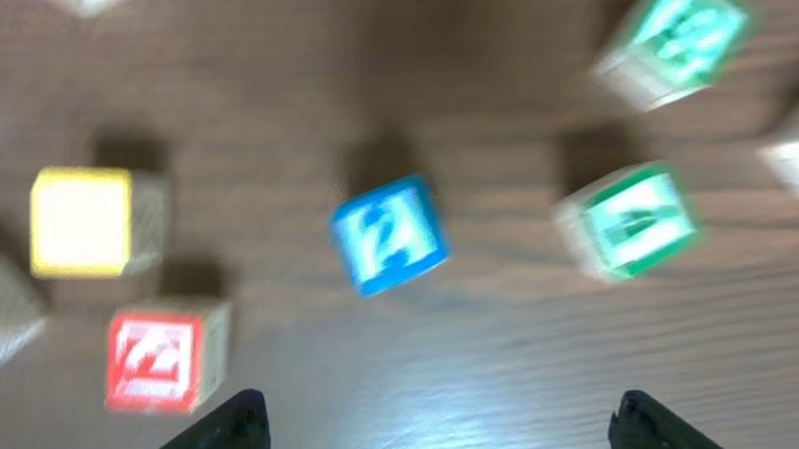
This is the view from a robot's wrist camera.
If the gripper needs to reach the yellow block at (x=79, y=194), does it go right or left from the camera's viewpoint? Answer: left
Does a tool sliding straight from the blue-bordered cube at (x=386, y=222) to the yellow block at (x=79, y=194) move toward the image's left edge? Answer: yes
